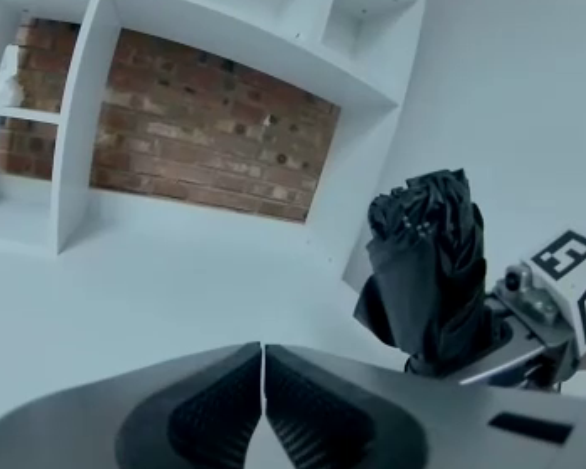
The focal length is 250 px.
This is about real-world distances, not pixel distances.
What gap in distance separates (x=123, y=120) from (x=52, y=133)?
214 mm

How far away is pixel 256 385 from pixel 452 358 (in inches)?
6.61

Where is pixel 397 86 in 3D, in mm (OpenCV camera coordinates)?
(292, -395, 612)

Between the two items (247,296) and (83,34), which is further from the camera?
(247,296)

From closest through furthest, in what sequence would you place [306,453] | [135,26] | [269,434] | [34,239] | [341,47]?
[306,453] < [269,434] < [34,239] < [135,26] < [341,47]

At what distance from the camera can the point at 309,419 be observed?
7.6 cm

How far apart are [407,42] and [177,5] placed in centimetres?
60.2

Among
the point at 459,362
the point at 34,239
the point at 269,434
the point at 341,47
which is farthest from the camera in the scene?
the point at 341,47

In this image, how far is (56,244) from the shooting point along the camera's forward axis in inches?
13.99

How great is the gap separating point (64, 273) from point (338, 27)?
100.0cm

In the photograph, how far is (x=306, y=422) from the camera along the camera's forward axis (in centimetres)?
7.8

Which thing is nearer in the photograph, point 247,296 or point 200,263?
point 247,296

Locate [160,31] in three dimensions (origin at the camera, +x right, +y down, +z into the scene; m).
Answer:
(-0.303, -0.485, 0.446)

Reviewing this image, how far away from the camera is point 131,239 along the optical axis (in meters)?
0.542

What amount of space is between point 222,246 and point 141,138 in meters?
0.398

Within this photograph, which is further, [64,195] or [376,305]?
[64,195]

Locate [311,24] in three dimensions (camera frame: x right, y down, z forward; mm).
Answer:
(51, -445, 445)

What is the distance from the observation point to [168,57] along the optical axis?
0.571m

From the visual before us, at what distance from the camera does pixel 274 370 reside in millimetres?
96

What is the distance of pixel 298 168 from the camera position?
36.24 inches

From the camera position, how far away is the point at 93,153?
56.9 cm

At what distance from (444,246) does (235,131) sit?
2.444ft

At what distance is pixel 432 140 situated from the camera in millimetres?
877
